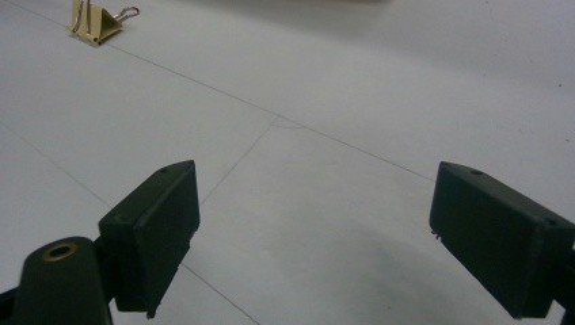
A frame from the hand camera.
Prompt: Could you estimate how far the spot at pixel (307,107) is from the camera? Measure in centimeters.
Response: Looks like 17.6 cm.

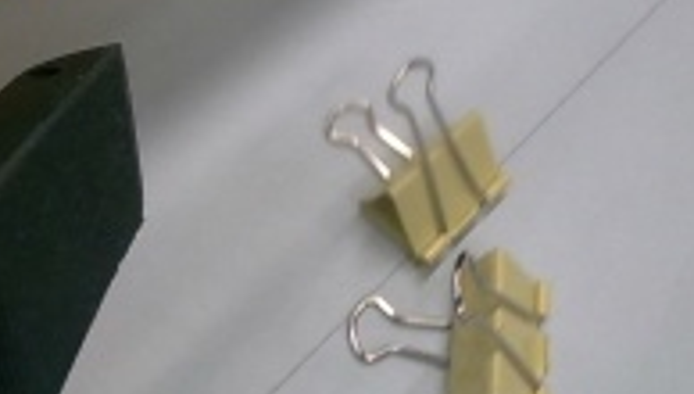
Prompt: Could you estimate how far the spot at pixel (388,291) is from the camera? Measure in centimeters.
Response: Looks like 22.1 cm.

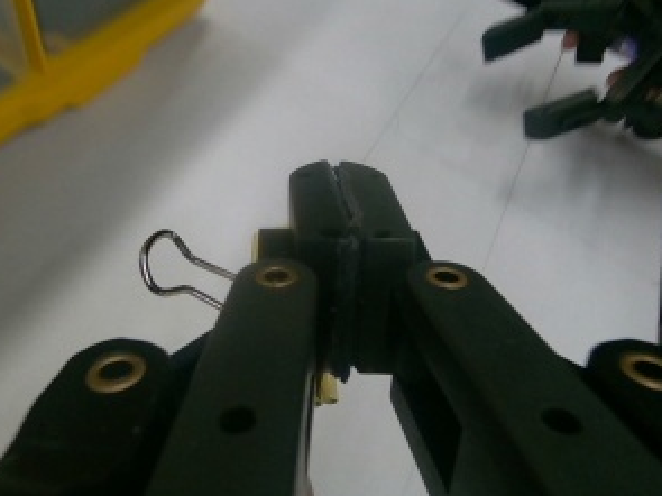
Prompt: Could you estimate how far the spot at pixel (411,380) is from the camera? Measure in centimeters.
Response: Looks like 8.5 cm.

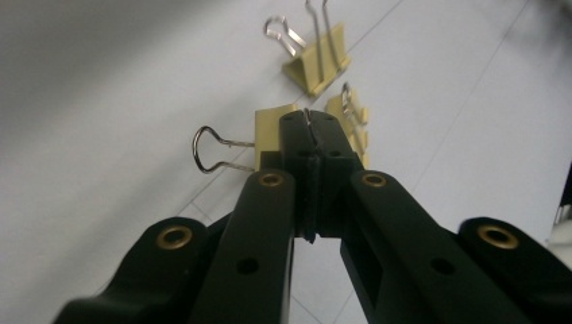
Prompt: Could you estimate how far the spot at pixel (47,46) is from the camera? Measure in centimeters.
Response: Looks like 13.7 cm.

